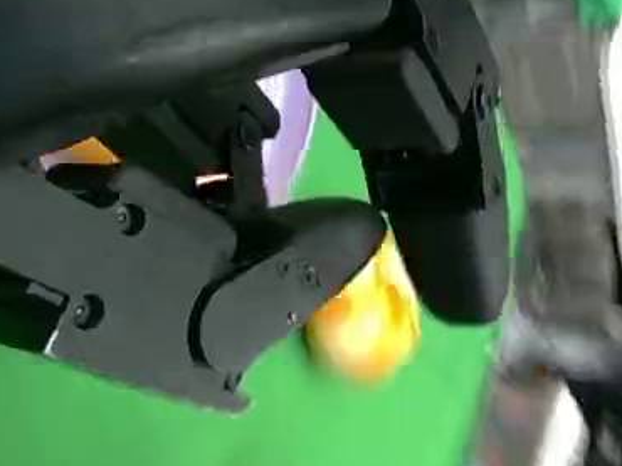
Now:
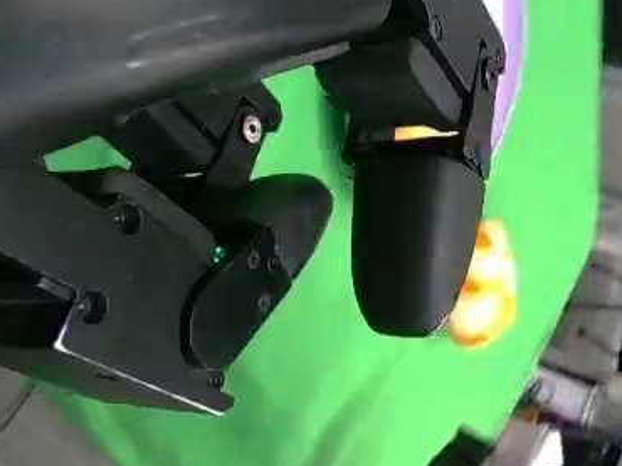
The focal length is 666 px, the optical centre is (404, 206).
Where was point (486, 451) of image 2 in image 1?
out of view
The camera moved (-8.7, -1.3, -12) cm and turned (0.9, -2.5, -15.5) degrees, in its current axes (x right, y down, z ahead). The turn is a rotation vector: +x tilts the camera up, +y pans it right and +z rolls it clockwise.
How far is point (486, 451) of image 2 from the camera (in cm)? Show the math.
Same point in image 1: out of view, so can't triangulate
Depth ≈ 37.8 cm
